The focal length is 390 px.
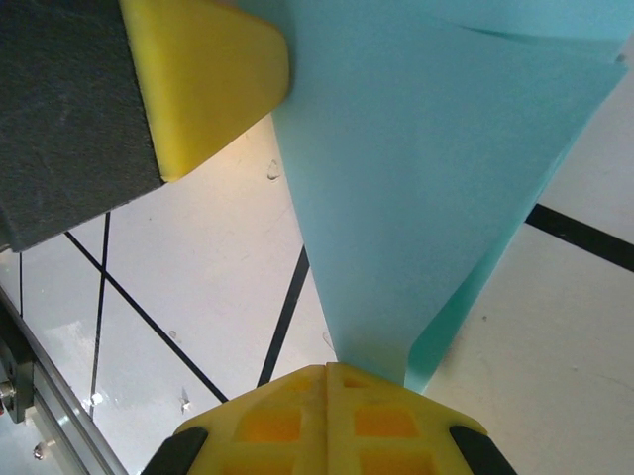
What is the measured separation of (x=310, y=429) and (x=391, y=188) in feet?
0.162

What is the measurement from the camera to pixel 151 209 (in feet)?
0.473

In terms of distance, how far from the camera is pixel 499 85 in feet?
0.222

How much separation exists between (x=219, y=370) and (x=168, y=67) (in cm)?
10.2

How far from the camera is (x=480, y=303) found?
7.7 centimetres

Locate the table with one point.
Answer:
(199, 287)

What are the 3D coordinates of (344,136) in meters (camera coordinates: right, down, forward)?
(0.006, -0.024, 0.088)

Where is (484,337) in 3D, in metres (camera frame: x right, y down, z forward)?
(0.034, 0.019, 0.078)

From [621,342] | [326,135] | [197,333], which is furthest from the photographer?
[197,333]

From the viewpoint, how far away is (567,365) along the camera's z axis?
0.070 meters

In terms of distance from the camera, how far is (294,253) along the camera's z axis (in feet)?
0.345

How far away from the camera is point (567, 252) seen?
6.7 cm

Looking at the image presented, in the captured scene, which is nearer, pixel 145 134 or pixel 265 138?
pixel 145 134

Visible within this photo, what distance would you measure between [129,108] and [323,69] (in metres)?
0.043

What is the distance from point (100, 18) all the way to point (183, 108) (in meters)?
0.018

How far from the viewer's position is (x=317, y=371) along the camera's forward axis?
0.086 m

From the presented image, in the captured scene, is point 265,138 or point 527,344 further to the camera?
point 265,138

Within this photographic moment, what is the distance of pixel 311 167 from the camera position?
0.096 m
